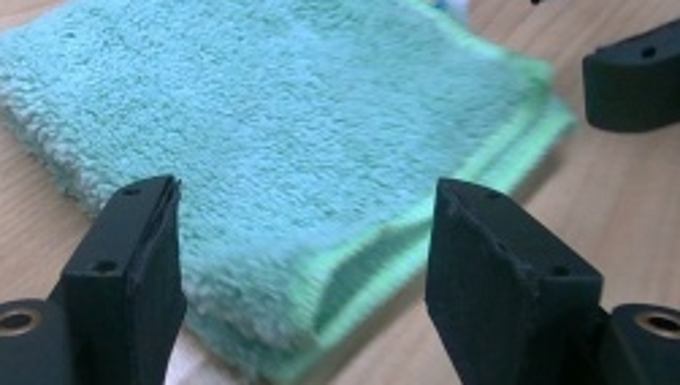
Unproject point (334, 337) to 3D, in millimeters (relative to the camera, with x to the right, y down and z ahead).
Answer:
(-1, 33, 131)

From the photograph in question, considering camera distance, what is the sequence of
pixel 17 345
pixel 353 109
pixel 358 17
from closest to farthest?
pixel 17 345, pixel 353 109, pixel 358 17

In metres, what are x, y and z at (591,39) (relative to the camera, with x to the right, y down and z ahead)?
(0.092, -0.056, 0.234)

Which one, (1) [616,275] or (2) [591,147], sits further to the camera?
(2) [591,147]

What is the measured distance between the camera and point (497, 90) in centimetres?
17.8

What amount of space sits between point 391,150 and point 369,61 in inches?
1.34

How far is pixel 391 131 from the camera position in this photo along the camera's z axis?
0.16 metres

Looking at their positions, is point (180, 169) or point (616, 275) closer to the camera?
point (180, 169)

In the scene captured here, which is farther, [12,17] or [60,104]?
[12,17]

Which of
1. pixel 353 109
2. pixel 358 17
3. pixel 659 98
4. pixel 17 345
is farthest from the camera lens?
pixel 358 17

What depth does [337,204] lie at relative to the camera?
0.475ft

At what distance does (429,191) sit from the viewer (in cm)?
15.3

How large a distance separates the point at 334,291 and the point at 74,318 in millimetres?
74

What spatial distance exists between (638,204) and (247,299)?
127 millimetres

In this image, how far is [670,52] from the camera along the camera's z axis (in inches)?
5.19

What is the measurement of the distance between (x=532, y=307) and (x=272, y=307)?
0.06 m

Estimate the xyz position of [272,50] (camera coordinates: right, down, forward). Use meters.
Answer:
(-0.020, -0.041, 0.172)

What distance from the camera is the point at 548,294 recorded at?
71 millimetres

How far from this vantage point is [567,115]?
182mm

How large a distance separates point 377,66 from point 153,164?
2.89 inches

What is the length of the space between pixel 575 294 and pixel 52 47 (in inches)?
5.75

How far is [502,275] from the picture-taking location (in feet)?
0.26

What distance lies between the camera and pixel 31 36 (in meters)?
0.16
